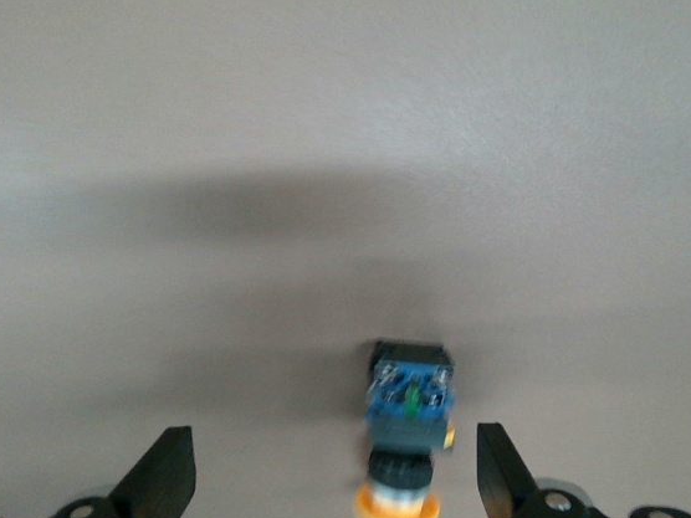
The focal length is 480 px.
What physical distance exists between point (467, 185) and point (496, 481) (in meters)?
0.127

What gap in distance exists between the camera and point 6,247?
0.221 metres

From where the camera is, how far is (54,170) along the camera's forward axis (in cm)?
21.4

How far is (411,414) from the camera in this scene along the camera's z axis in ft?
0.674

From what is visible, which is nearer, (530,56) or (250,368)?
(530,56)

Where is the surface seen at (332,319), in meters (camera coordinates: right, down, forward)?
(-0.006, 0.028, 0.224)

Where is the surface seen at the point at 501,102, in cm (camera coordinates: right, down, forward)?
(6.7, -6.7, 20.3)

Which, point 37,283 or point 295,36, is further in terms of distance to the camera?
point 37,283

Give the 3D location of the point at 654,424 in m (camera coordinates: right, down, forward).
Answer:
(0.153, 0.082, 0.229)

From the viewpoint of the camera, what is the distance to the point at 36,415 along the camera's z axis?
0.773 feet

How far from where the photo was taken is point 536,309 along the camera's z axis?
22.0 cm

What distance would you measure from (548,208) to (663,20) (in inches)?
3.56

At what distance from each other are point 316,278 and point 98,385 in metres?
0.116

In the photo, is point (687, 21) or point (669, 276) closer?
point (687, 21)

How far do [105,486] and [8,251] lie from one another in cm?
12.2

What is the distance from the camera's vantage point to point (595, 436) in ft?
0.759

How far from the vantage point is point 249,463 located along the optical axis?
0.238 metres

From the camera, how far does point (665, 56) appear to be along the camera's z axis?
0.198m

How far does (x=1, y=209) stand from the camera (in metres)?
0.217

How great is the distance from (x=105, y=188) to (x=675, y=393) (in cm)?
28.4

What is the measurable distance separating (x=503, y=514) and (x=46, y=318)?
21.1cm
